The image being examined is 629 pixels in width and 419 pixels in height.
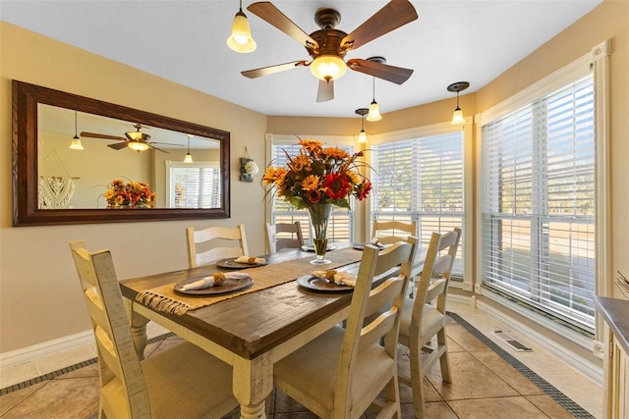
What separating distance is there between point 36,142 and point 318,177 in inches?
85.3

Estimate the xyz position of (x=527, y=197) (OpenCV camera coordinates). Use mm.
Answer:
(1913, -106, 2447)

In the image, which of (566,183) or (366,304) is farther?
(566,183)

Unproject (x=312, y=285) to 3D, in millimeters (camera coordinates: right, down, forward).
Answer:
(-11, 352, 1268)

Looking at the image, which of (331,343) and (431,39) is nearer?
(331,343)

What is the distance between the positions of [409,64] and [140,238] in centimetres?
298

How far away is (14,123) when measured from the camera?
1935mm

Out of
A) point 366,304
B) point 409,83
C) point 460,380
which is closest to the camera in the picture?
point 366,304

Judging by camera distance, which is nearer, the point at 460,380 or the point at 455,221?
the point at 460,380

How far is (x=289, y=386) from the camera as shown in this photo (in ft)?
3.56

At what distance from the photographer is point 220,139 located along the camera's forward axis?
10.7 feet

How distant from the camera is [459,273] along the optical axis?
3.23 metres

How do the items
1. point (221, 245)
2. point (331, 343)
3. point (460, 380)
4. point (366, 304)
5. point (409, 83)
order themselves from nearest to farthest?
point (366, 304), point (331, 343), point (460, 380), point (409, 83), point (221, 245)

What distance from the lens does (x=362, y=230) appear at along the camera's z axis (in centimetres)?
386

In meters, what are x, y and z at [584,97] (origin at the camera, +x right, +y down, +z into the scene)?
(1.88, -0.78, 1.90)

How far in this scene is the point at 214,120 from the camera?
3.21 meters

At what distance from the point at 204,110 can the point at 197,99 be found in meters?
0.13

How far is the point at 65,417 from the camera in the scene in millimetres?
1480

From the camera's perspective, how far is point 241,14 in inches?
51.8

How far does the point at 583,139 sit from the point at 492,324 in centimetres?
176

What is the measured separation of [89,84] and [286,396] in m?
2.84

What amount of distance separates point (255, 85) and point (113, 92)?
1.28 m

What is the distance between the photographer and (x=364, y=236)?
152 inches
